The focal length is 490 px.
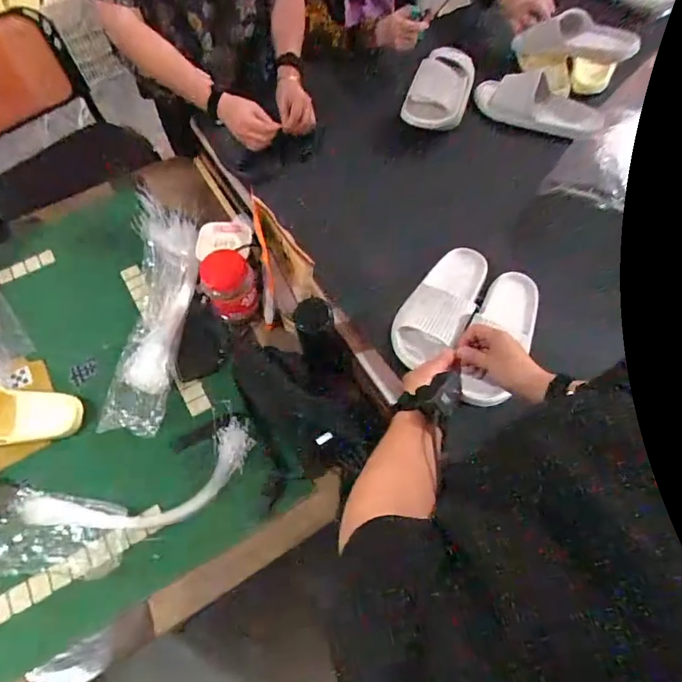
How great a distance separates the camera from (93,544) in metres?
0.77

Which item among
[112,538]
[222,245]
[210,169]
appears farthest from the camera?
[210,169]

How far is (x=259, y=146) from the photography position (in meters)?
1.04

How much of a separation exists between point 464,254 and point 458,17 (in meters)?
0.83

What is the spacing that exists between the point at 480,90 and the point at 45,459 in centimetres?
115.7

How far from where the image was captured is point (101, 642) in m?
0.71

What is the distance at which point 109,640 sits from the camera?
0.71 meters

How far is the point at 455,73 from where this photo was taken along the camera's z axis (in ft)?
3.52

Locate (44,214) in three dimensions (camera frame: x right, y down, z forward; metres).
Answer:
(-0.693, -0.295, 1.143)

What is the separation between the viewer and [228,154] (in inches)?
43.43

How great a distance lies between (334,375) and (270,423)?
0.14m

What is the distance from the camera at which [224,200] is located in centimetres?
112.5

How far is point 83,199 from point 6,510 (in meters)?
0.72

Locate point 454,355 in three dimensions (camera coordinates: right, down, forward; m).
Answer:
(0.161, 0.020, 0.692)

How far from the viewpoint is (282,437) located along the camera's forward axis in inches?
32.82

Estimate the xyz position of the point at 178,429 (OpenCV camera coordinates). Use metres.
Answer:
(-0.288, 0.157, 0.868)

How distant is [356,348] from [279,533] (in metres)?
0.33

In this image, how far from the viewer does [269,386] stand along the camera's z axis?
0.84 metres

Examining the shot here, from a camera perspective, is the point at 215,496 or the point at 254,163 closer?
the point at 215,496

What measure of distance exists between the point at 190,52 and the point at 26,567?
3.365ft

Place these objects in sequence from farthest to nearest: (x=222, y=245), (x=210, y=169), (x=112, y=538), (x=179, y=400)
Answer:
(x=210, y=169)
(x=222, y=245)
(x=179, y=400)
(x=112, y=538)

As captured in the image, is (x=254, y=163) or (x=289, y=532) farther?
(x=254, y=163)
